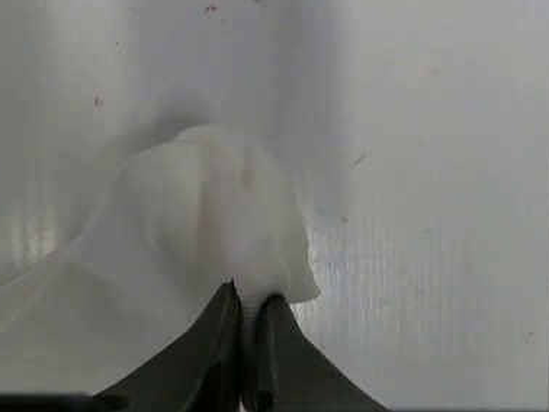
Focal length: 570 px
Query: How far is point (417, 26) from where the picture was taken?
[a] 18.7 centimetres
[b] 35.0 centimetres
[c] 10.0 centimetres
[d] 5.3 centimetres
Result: a
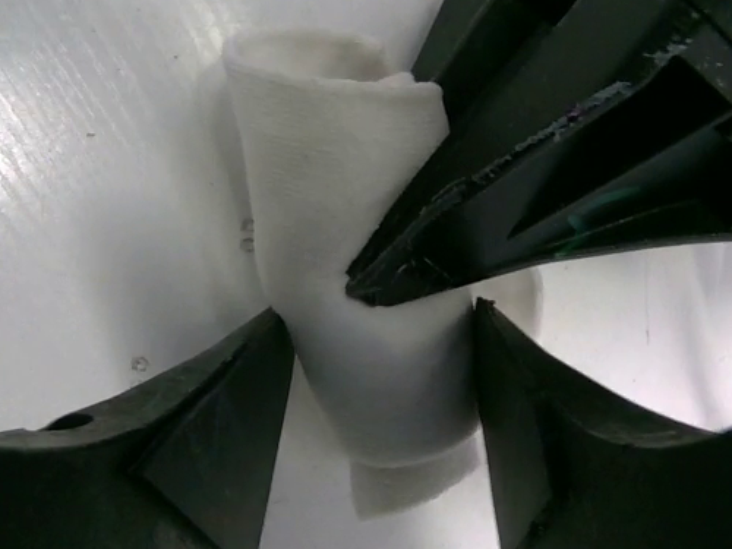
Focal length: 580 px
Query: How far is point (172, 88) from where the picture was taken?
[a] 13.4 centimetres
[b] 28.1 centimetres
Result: a
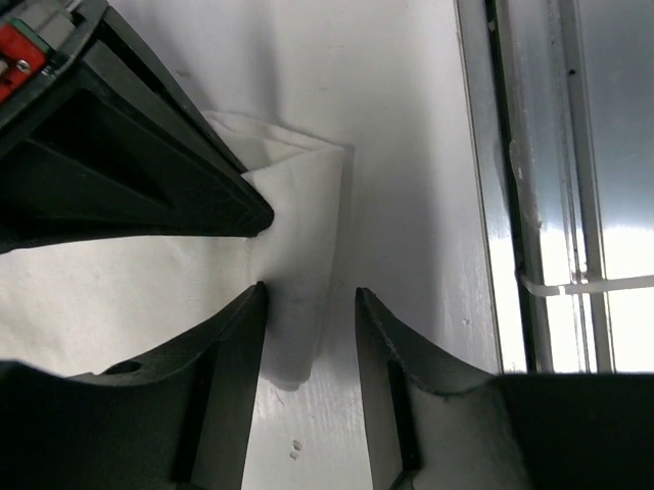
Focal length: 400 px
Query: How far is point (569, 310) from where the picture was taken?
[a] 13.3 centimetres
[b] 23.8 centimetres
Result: a
